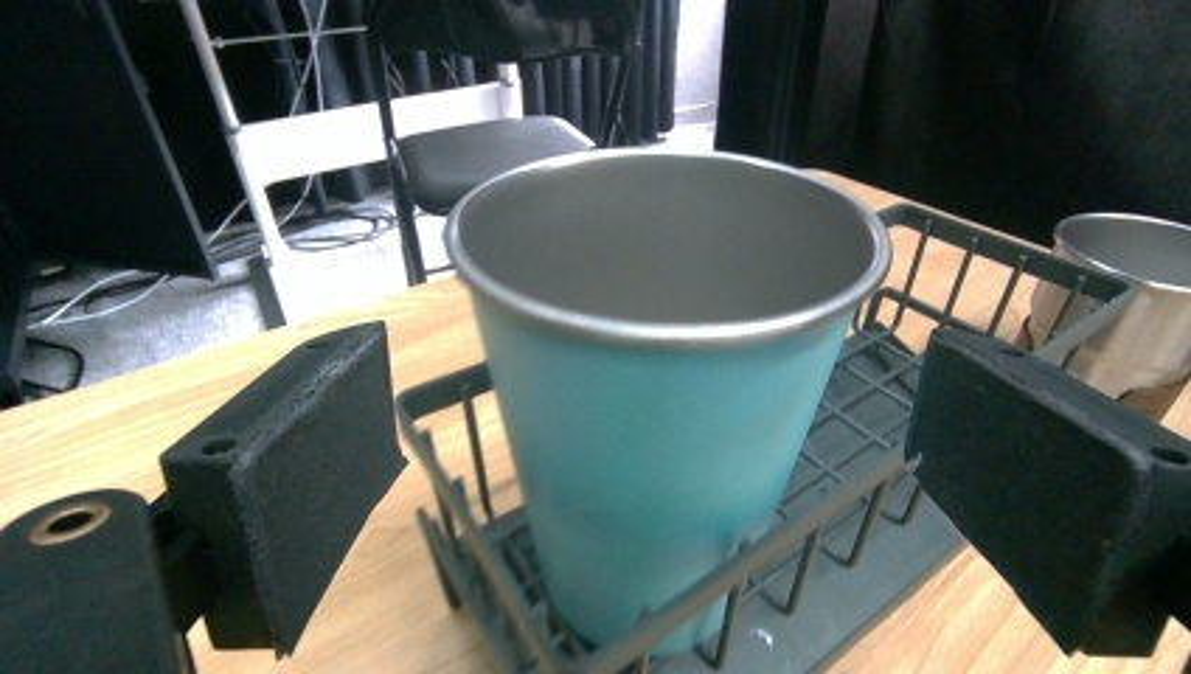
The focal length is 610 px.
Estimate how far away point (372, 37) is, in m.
0.866
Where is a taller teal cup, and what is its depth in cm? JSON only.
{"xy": [672, 273], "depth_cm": 16.8}
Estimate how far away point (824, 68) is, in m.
1.369
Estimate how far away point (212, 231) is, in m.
1.719
